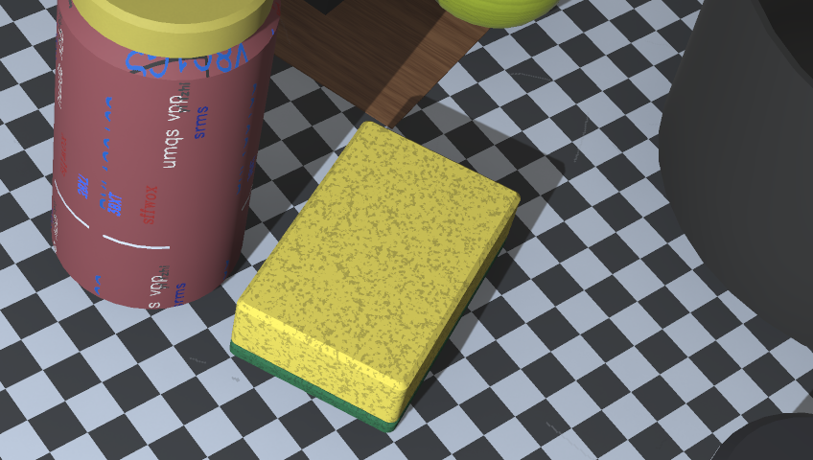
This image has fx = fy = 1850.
the sponge at (374,275) grasp width (centimeters):
6.9
camera range to the sponge at (374,275) (centimeters):
65.6
